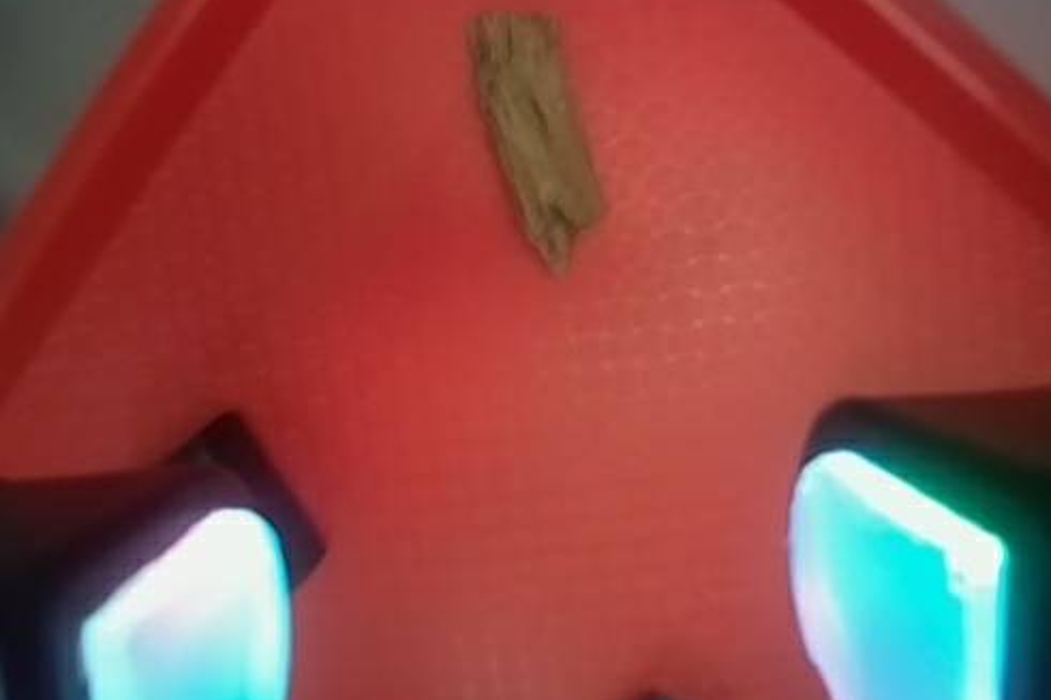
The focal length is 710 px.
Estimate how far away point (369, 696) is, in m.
0.195
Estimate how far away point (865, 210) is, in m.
0.176
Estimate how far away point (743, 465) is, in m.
0.184
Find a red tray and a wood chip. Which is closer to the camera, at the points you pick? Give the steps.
Red tray: at (542, 465), depth ≈ 18.6 cm
Wood chip: at (527, 101), depth ≈ 16.5 cm
Comparison: 16.5 < 18.6
Closer: wood chip
